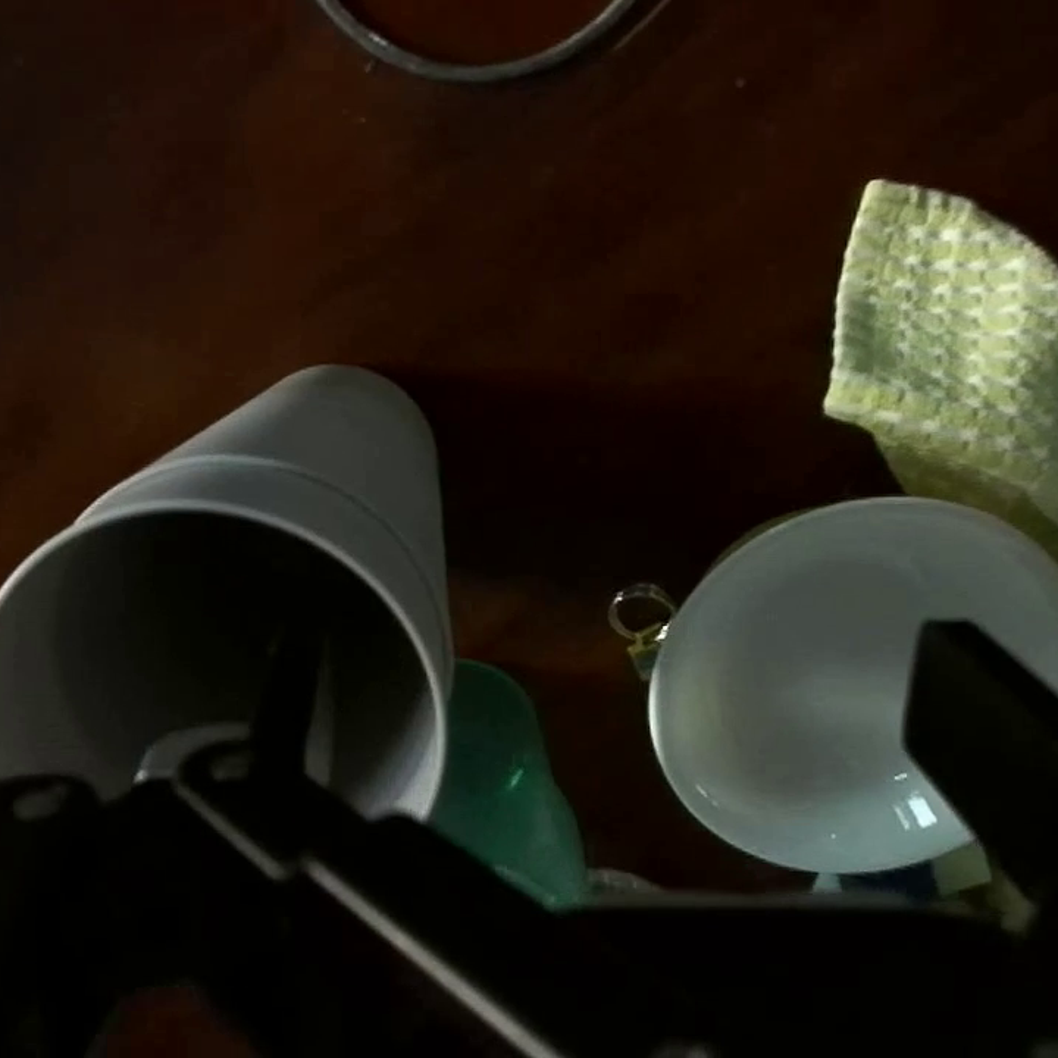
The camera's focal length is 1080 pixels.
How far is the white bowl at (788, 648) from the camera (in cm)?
34.6
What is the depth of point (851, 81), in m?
0.336
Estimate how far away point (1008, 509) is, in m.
0.328
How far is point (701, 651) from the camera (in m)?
0.350
